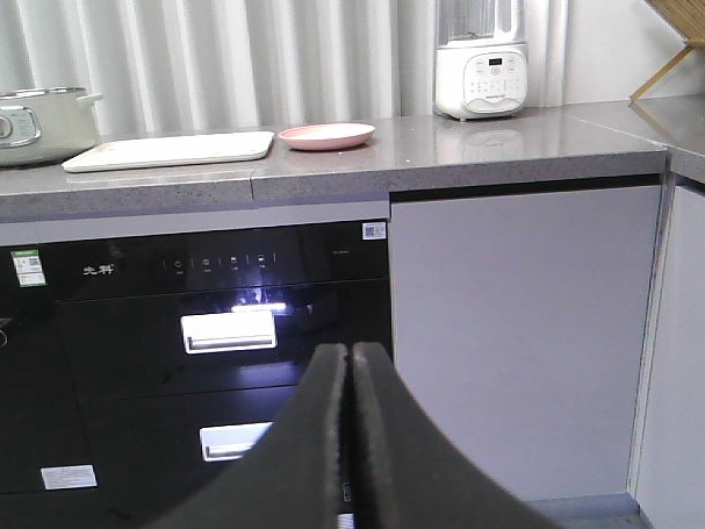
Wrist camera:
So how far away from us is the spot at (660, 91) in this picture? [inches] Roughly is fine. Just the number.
59
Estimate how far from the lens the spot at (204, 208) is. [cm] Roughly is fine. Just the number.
95
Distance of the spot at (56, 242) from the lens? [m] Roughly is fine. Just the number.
0.97
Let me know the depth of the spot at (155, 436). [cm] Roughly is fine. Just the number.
112
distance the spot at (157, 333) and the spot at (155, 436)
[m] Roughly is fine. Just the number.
0.22
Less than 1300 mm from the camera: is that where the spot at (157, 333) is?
Yes.
